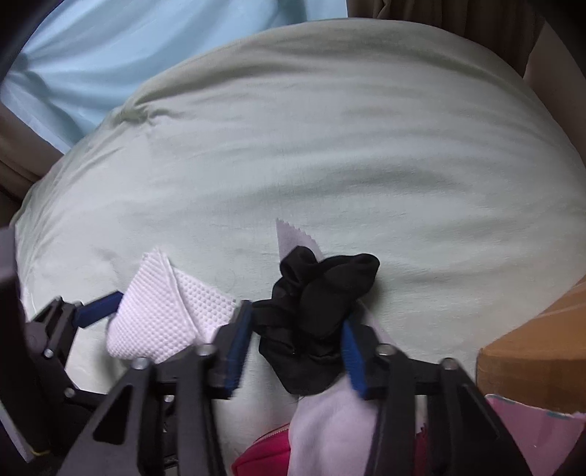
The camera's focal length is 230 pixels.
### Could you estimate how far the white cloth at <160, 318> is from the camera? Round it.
About 13 cm.

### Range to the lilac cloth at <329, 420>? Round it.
About 7 cm.

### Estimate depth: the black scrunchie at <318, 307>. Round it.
About 10 cm.

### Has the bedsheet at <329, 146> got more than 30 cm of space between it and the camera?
Nope.

